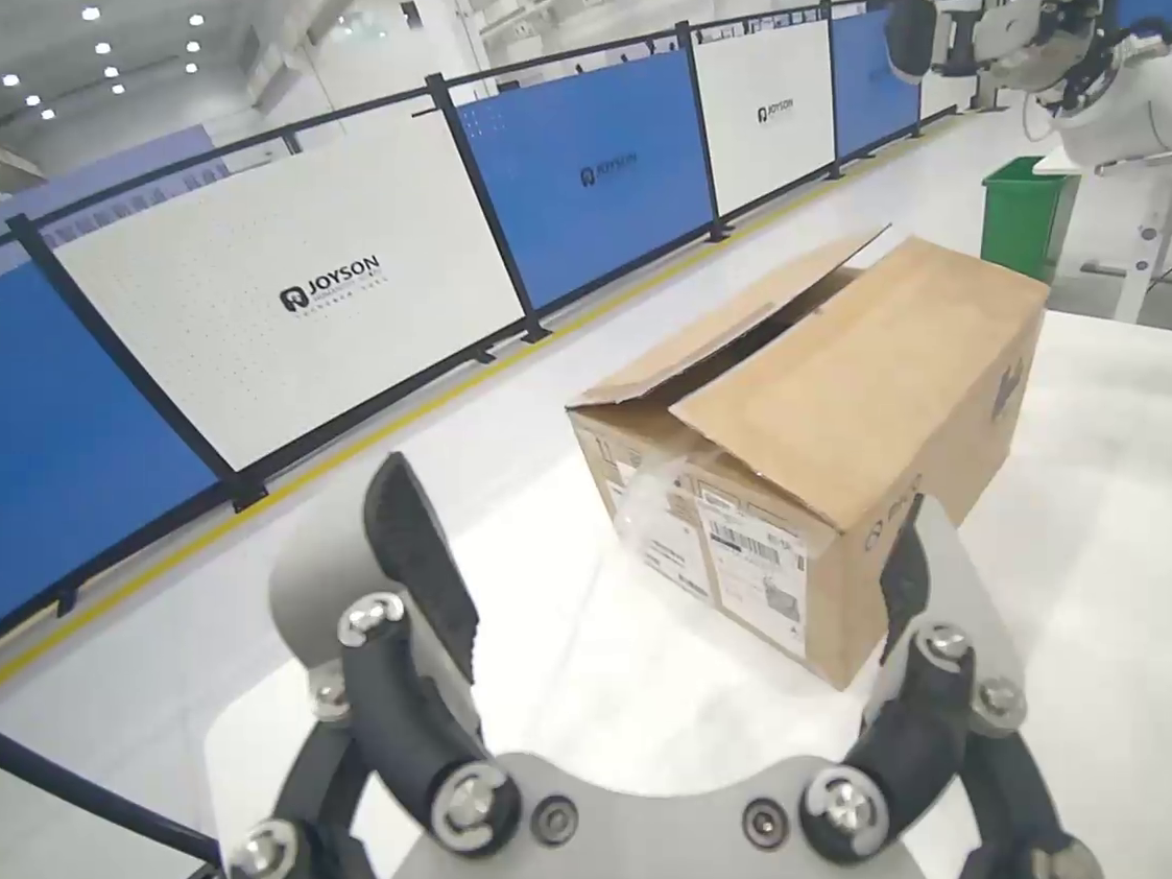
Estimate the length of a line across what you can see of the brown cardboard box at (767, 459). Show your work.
Actual size ≈ 34.6 cm
Endpoints: (681, 585), (919, 240)
Apparent size = √((919 - 681)² + (585 - 240)²) = 419 px
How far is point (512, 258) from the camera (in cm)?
243.7
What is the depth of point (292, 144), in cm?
174.9
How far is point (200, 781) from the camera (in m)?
1.090
